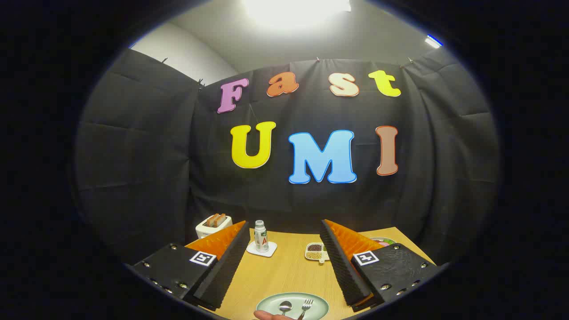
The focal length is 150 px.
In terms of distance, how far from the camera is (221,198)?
0.92 m

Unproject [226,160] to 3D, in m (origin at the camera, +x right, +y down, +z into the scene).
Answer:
(-0.405, -0.040, 0.912)

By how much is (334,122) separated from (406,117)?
522 mm

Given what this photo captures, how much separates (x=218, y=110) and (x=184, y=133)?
0.36 m

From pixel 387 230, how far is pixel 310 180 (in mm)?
650

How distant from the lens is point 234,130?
2.963 feet

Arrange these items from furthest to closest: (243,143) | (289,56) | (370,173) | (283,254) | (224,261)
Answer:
1. (289,56)
2. (243,143)
3. (370,173)
4. (283,254)
5. (224,261)

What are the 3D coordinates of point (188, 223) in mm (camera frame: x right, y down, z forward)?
(-792, 531, 878)

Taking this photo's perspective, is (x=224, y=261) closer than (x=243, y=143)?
Yes

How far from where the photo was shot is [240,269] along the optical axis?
42.8cm

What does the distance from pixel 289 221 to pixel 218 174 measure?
23.03 inches

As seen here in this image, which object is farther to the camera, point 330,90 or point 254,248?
point 330,90

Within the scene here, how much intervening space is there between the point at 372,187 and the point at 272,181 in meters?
0.58

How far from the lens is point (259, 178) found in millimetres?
855

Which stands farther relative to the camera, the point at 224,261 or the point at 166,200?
the point at 166,200

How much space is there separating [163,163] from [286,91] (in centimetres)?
101.4

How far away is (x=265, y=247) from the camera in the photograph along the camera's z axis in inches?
22.31

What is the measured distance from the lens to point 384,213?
0.69 m

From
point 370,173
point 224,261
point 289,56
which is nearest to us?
point 224,261

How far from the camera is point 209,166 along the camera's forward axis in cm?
94.9

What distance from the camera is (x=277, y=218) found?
83.0 centimetres

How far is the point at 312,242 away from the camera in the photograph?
669 millimetres

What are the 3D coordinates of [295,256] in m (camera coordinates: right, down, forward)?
(0.038, 0.487, 0.556)
